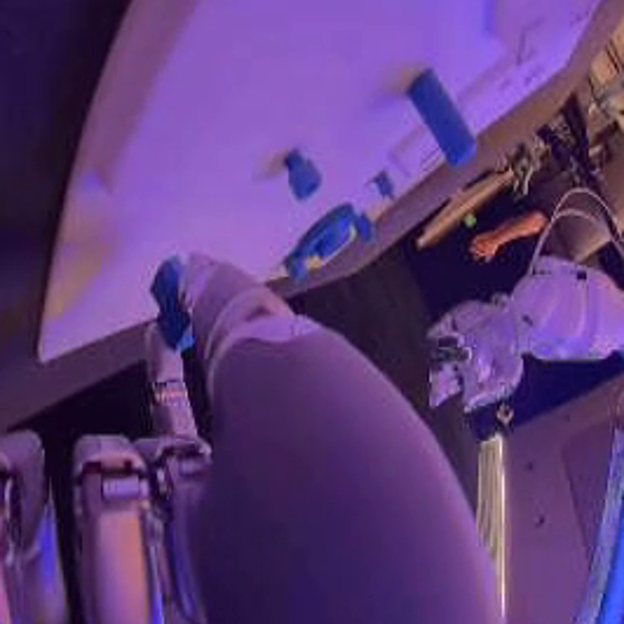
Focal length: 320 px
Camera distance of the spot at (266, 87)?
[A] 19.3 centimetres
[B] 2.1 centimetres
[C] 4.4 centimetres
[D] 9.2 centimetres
[D]
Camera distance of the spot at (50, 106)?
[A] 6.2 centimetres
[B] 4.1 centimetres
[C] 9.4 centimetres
[A]
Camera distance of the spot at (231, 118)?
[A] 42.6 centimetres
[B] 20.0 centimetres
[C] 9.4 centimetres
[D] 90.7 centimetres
[C]
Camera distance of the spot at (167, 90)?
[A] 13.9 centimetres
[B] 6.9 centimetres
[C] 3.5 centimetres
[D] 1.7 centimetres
[B]
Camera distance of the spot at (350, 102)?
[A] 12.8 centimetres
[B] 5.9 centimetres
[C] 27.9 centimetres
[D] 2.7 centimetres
[A]
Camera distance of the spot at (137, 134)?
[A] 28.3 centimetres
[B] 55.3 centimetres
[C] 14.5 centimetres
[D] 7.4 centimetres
[D]
